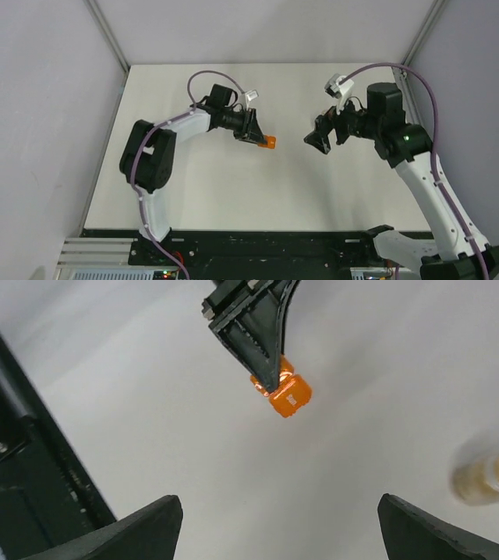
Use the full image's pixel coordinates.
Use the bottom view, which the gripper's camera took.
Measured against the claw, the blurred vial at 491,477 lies right.
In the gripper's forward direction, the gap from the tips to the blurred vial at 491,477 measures 112 millimeters.
